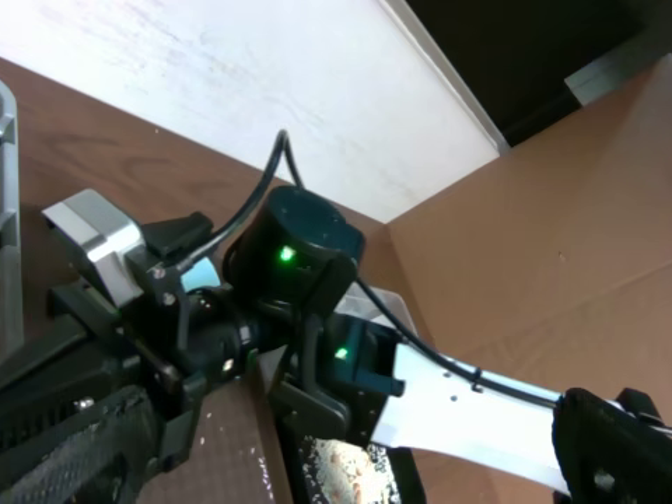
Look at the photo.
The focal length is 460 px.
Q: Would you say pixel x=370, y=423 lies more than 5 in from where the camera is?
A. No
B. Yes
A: B
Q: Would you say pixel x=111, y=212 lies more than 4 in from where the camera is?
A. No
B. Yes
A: B
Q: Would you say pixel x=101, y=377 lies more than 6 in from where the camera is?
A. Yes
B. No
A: A
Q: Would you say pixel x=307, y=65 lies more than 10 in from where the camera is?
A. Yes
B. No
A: A
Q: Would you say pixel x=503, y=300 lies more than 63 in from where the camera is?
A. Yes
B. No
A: B
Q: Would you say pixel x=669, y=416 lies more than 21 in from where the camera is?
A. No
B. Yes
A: B
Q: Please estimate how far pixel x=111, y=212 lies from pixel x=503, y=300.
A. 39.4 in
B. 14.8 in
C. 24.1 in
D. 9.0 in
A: A
